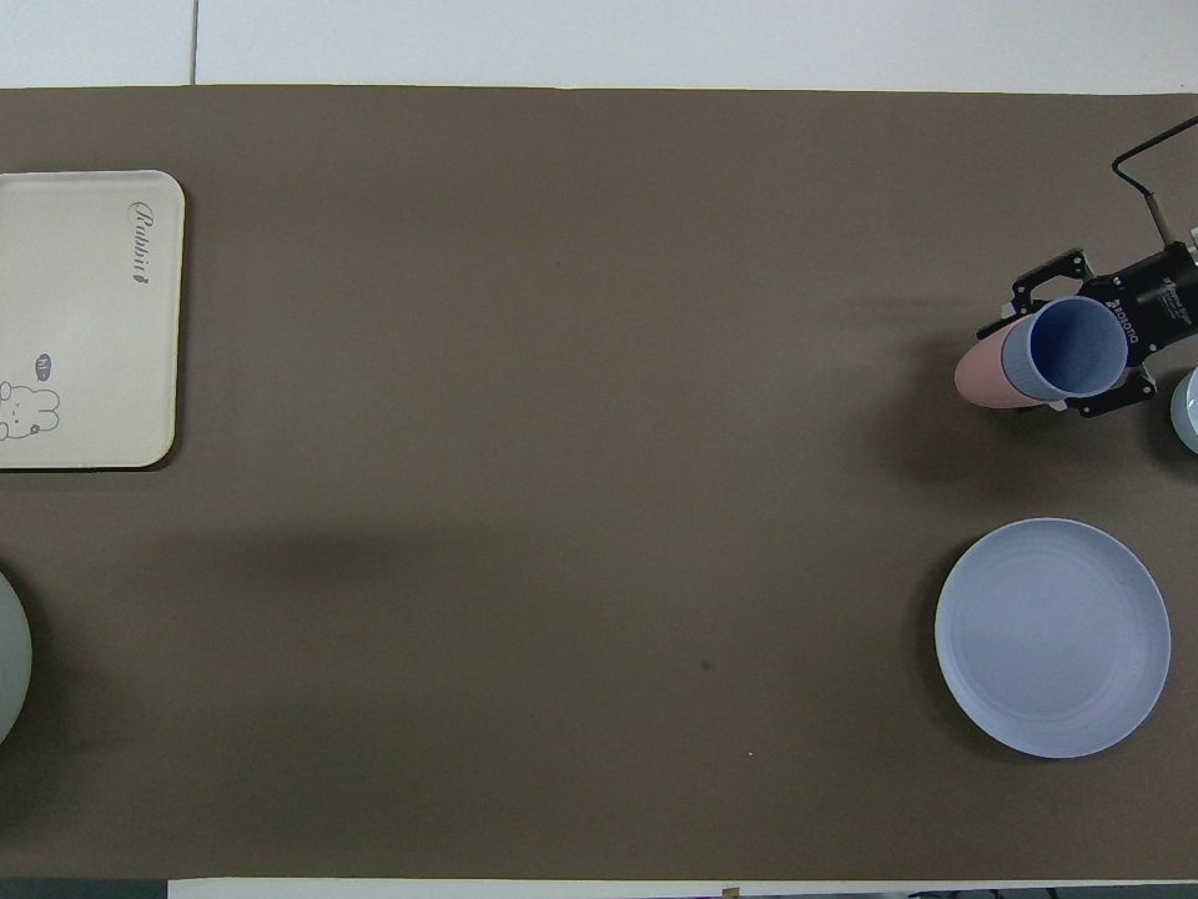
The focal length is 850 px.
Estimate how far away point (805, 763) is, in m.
0.821
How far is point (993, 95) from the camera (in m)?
0.901
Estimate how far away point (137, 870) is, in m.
0.808
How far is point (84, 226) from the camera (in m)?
0.882
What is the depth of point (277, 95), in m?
0.897
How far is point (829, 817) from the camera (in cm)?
81.5
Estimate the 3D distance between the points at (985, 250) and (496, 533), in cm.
58.1
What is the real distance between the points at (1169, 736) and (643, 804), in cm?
50.9
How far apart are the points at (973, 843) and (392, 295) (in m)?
0.780
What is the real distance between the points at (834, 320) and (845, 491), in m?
0.176
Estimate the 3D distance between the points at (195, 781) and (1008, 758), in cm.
77.8
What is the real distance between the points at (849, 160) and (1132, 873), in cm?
74.7
